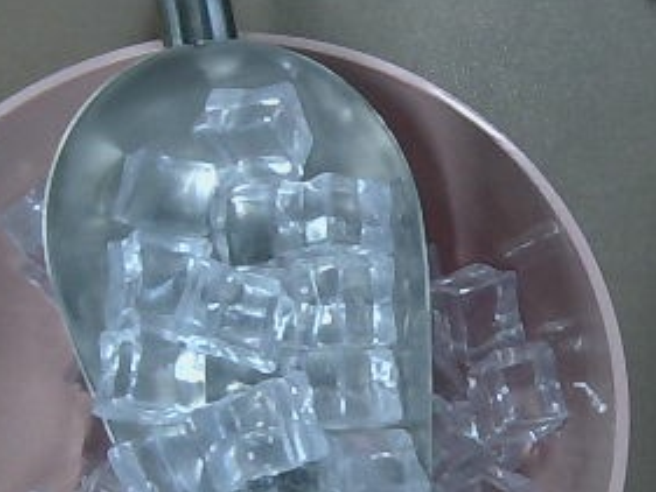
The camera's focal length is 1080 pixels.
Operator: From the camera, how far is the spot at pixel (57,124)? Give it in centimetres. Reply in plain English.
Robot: Depth: 30.6cm.
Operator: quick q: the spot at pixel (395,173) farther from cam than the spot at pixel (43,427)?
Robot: No.
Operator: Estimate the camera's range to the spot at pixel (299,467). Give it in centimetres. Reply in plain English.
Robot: Looks like 27.0cm.
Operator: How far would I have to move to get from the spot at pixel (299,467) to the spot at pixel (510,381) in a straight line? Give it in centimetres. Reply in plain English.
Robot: I'd say 6.9cm.
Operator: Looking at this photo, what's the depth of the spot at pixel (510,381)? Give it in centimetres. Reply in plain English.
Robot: Looks like 30.2cm.
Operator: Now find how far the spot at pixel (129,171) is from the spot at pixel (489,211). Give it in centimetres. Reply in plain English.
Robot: Just about 9.8cm.
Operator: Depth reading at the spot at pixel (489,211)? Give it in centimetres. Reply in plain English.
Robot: 30.7cm, roughly.
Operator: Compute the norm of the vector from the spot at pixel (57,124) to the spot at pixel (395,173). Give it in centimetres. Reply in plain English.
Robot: That's roughly 9.2cm.
